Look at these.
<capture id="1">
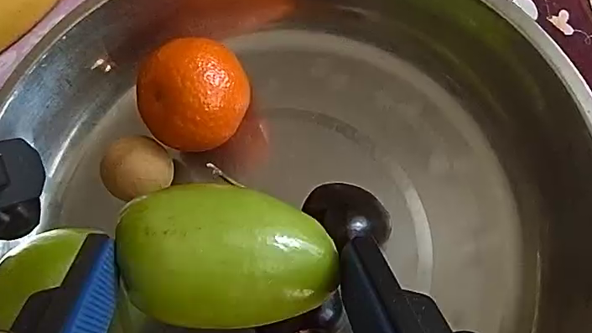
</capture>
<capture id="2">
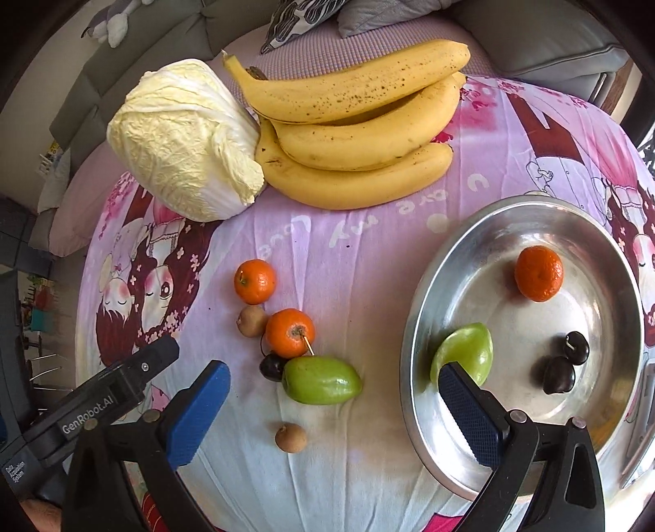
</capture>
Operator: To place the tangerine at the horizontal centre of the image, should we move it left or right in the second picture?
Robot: left
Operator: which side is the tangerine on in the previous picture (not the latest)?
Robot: left
